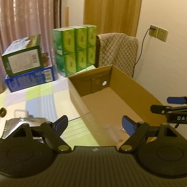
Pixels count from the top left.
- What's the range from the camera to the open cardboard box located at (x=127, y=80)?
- About 400 mm.
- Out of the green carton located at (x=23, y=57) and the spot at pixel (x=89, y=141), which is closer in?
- The spot at pixel (x=89, y=141).
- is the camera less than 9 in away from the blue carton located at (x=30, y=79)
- No.
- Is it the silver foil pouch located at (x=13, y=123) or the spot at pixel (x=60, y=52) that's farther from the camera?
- The spot at pixel (x=60, y=52).
